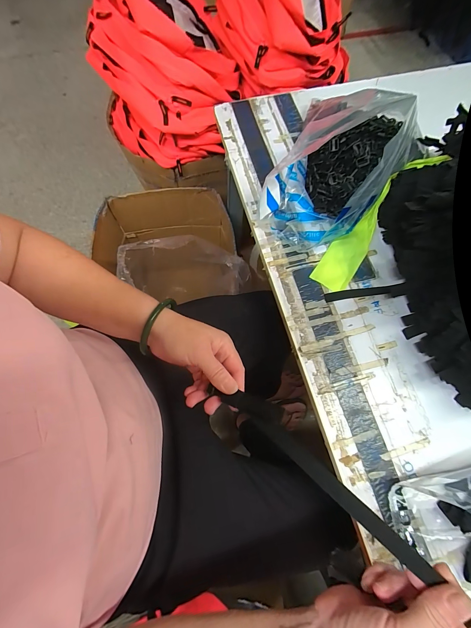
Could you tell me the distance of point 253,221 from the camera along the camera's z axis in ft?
1.60

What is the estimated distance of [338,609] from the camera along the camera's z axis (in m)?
0.22

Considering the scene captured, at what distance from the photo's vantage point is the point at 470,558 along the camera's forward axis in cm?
33.0

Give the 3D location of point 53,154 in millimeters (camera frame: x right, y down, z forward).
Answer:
(-1076, -947, 1640)

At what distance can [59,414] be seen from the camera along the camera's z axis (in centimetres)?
21.4

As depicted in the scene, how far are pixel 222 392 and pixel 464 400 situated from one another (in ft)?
1.16

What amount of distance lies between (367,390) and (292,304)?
6.46 inches

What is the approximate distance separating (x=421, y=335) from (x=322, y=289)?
0.16 metres

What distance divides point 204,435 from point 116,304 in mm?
252

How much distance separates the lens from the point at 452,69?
0.68m

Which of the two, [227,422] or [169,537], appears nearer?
[169,537]

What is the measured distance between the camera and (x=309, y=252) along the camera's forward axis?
0.47 meters

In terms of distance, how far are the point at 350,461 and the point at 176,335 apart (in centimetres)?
28.3

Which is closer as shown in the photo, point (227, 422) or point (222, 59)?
point (222, 59)

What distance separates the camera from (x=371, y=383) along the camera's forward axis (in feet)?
1.31

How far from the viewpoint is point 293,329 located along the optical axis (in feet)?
1.39

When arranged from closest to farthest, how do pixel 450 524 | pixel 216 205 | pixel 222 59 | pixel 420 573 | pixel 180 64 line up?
pixel 420 573, pixel 450 524, pixel 180 64, pixel 222 59, pixel 216 205

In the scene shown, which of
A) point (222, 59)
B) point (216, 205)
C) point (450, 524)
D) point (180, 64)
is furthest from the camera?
point (216, 205)

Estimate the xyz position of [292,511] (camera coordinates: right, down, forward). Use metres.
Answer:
(0.084, 0.290, 0.407)

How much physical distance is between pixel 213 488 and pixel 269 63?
0.96 meters

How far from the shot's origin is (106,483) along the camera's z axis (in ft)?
0.84

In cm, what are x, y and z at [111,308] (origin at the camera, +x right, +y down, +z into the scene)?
(-13.9, -0.7, 31.1)

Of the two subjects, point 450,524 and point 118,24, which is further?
point 118,24
